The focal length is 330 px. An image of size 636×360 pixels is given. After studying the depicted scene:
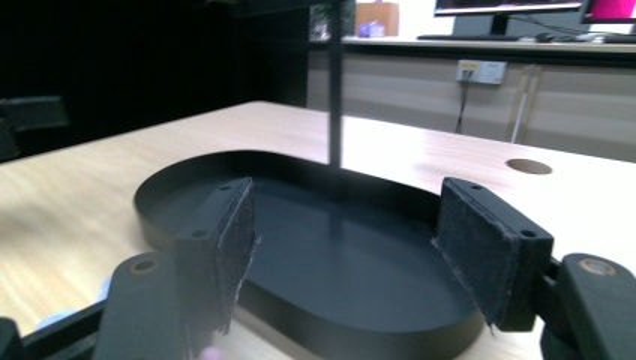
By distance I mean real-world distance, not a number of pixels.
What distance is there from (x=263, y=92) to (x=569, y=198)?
119.5 centimetres

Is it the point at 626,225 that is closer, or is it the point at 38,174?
the point at 626,225

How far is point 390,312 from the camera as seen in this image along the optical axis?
0.193 m

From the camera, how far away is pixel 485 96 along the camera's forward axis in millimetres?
1305

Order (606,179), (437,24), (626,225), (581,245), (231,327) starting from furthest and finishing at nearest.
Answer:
(437,24)
(606,179)
(626,225)
(581,245)
(231,327)

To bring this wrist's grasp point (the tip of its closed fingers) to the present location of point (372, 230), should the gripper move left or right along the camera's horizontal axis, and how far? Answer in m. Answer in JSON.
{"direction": "right", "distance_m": 0.037}

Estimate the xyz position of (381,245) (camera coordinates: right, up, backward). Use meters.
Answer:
(0.049, -0.051, -0.251)

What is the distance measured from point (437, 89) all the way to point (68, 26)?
4.207 ft

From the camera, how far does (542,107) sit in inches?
47.22

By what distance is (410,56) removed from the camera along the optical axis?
141.3 centimetres

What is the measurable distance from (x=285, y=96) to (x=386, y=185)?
1249 mm

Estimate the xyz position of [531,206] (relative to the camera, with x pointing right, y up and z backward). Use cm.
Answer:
(20.6, -2.6, -31.1)

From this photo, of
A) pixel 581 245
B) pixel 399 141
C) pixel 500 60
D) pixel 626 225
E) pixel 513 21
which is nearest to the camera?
pixel 581 245

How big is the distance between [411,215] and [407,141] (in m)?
0.237

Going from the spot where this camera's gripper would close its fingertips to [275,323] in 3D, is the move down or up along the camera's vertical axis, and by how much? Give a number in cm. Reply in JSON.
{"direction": "down", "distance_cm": 7.4}

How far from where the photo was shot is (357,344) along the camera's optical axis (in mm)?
157

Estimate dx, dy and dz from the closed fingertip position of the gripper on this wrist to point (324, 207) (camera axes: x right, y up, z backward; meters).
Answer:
(-0.002, -0.020, -0.191)

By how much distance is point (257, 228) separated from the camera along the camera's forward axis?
27.4 cm

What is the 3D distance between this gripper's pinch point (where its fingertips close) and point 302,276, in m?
0.126

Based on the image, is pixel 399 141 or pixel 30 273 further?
pixel 399 141

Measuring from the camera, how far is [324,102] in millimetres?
1780

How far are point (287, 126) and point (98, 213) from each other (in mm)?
334

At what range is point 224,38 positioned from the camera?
1.150m

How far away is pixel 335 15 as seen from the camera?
250mm

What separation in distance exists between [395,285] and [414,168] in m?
0.211

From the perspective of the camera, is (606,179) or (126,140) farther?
(126,140)

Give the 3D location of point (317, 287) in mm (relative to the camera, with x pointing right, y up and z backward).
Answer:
(0, -70, -213)
